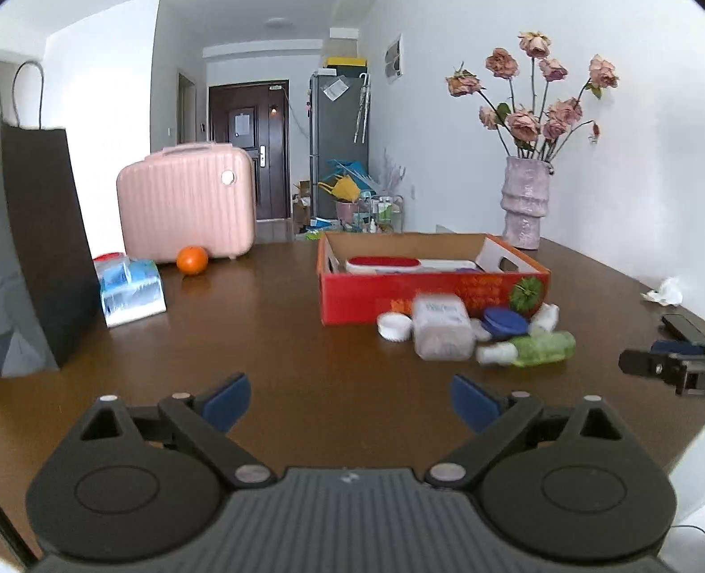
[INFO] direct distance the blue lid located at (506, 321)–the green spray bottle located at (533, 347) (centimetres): 7.0
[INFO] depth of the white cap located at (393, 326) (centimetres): 39.0
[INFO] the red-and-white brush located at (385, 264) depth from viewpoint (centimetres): 56.5
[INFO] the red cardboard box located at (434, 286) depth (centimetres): 40.9
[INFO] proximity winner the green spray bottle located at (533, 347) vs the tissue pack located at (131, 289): green spray bottle
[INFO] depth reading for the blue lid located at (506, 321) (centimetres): 38.8
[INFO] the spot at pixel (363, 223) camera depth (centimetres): 251.7
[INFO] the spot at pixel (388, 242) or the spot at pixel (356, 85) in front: spot at pixel (388, 242)
